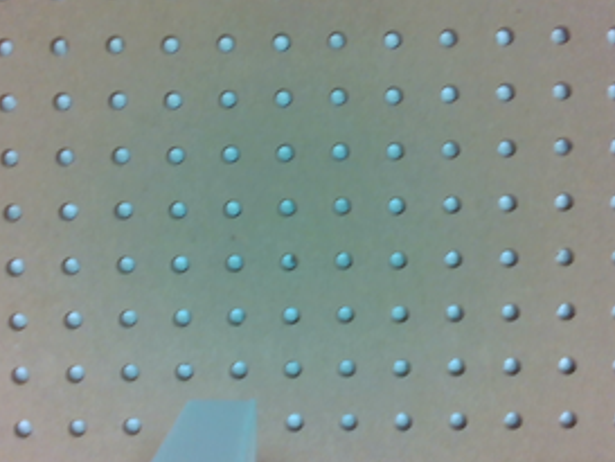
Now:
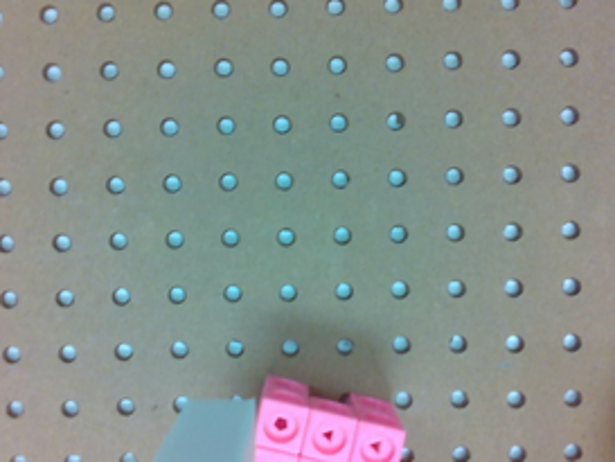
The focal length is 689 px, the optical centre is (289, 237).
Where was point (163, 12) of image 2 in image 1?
[65, 156]
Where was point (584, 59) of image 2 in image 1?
[467, 207]
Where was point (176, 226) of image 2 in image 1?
[77, 361]
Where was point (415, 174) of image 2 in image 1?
[308, 312]
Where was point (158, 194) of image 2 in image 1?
[59, 331]
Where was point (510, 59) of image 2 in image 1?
[396, 204]
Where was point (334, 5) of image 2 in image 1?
[230, 151]
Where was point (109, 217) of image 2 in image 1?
[11, 353]
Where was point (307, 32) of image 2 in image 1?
[204, 177]
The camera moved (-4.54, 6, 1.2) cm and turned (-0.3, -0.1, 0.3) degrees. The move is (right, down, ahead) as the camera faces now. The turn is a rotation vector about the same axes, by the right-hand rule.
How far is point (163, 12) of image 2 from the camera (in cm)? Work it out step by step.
Match in image 1: (65, 156)
Lens distortion: small
With the camera's turn undone = (65, 156) rotated by (0.3, 0.1, -0.3) degrees = (66, 154)
Shift in y = 154 - 12 = 142 px
Pixels from centre = 154 - 237 = -83 px
Depth = (focal length * move down - pixels from centre * move ahead) / shift = (689 * 6 - (-83) * 1.2) / 142 = (4134 - (-99.6)) / 142 = 4233.6 / 142 = 29.8 cm
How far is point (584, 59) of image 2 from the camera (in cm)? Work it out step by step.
Match in image 1: (467, 207)
Lens distortion: small
With the camera's turn undone = (467, 207) rotated by (0.3, 0.1, -0.3) degrees = (468, 202)
Shift in y = 202 - 59 = 143 px
Pixels from centre = 202 - 237 = -35 px
Depth = (focal length * move down - pixels from centre * move ahead) / shift = (689 * 6 - (-35) * 1.2) / 143 = (4134 - (-42)) / 143 = 4176 / 143 = 29.2 cm
